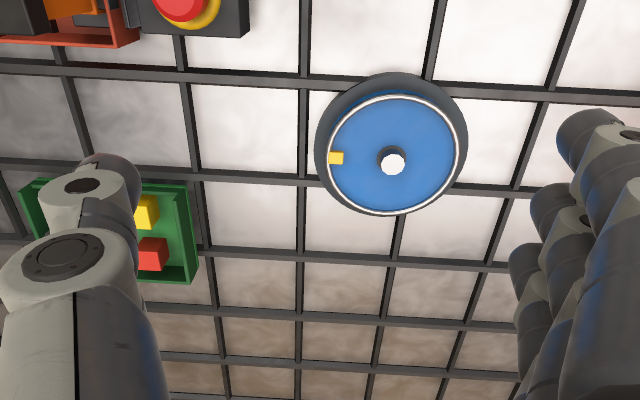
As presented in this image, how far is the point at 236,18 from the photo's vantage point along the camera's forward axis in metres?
0.38

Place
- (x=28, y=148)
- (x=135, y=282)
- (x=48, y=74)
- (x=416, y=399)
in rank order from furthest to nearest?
1. (x=416, y=399)
2. (x=28, y=148)
3. (x=48, y=74)
4. (x=135, y=282)

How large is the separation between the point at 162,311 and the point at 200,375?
197 millimetres

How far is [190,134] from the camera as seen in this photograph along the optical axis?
0.48m

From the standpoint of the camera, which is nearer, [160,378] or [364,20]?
[160,378]

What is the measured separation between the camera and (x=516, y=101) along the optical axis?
45.3cm

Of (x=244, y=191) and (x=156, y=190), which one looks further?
(x=244, y=191)

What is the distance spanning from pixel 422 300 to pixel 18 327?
616 millimetres

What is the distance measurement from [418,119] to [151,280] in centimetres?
42.0

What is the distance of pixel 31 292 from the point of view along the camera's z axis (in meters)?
0.09

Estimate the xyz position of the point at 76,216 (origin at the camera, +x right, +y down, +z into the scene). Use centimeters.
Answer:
(-7.4, 0.5, 11.8)

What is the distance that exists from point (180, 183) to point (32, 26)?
270 millimetres

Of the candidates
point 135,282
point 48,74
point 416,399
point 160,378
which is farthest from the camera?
point 416,399

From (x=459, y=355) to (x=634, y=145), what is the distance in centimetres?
68.9

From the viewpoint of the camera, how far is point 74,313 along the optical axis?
8.1 centimetres

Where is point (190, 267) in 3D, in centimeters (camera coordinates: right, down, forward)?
(-18.2, 9.5, 54.2)

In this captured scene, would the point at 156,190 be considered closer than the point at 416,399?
Yes

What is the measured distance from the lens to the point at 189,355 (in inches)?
28.42

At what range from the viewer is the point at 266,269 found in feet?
2.01

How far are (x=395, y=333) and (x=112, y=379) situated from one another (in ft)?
2.18

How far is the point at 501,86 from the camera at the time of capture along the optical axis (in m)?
0.44

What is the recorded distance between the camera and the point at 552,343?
9.2 centimetres

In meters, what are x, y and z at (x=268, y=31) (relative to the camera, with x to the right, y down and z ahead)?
(-0.057, -0.186, 0.427)
